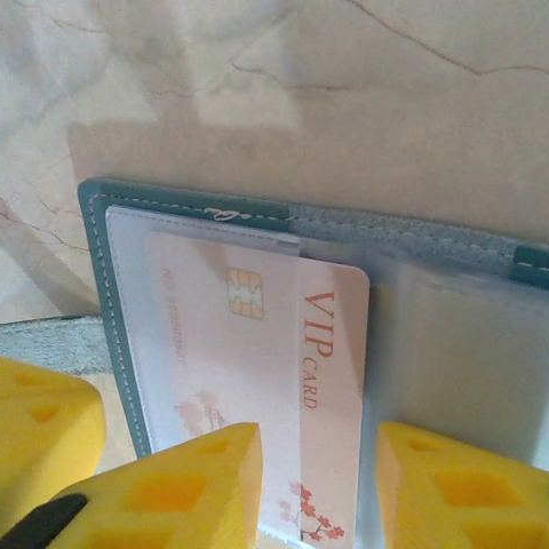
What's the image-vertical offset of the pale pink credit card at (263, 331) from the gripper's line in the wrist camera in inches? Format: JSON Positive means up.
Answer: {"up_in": 0.7}
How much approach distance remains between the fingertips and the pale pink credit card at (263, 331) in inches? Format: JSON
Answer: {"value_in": 0.6}
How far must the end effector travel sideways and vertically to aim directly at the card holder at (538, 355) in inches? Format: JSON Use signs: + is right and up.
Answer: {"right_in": 1.4, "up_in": 1.1}
